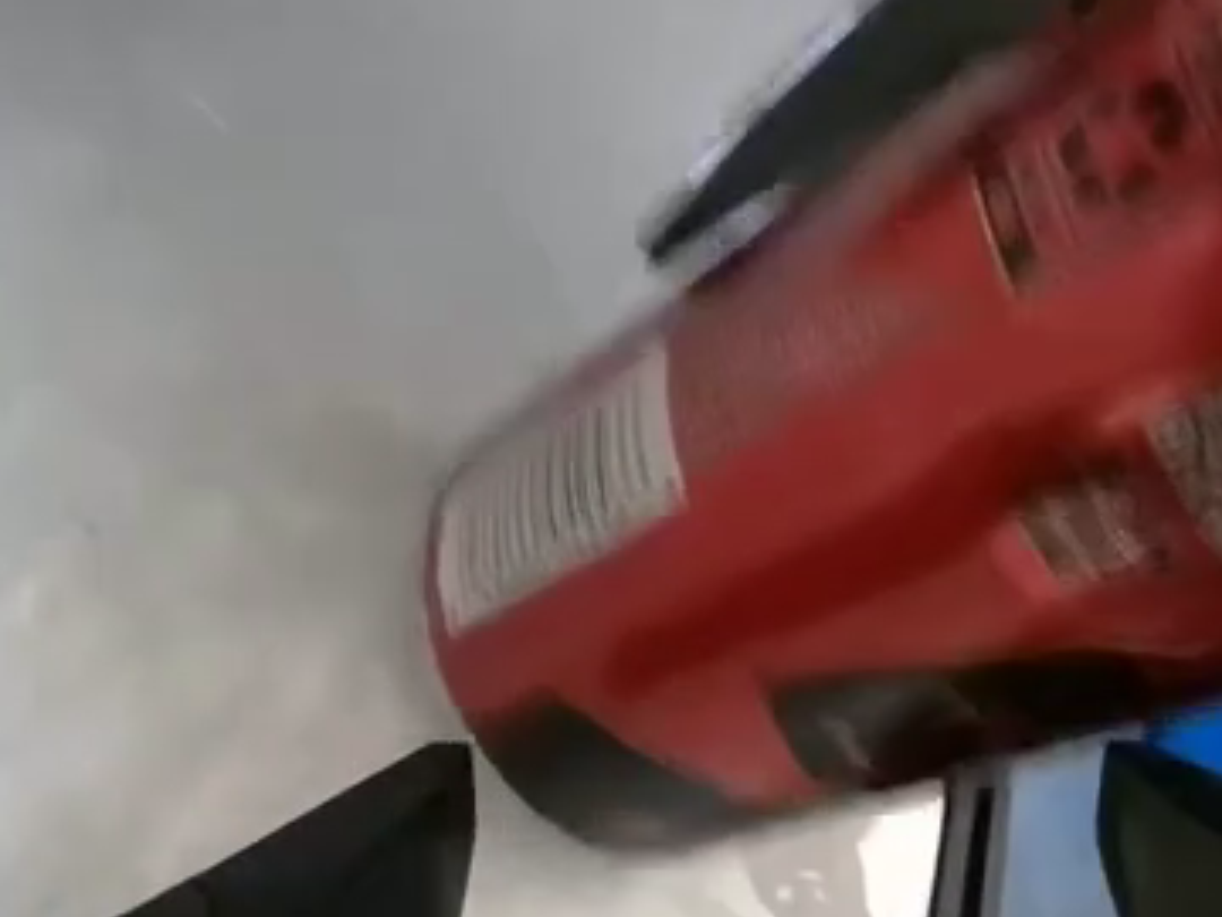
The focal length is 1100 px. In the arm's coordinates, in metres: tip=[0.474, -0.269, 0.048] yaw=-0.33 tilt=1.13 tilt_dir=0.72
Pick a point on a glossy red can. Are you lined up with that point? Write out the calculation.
Glossy red can: pixel (1040, 416)
Spot straight below the gripper: (489, 881)
Offset right in the image ≈ -0.012 m (as if seen from straight overhead; perspective puts the point's pixel right of the landing spot)
Offset up in the image ≈ 0.017 m
Image right, in the arm's axes = (cos(yaw), sin(yaw)) = (cos(-0.33), sin(-0.33)) = (0.946, -0.324)
Image up, in the arm's axes = (-sin(yaw), cos(yaw)) = (0.324, 0.946)
Move = offset right × image right + offset up × image up = -0.012 × (0.946, -0.324) + 0.017 × (0.324, 0.946) = (-0.006, 0.020) m
Target = tip + move = (0.474, -0.269) + (-0.006, 0.020) = (0.468, -0.249) m
Length of the move = √((-0.006)² + 0.020²) = 0.021 m
Lined up (within 0.02 m)? 0.021 ≥ 0.02, so no
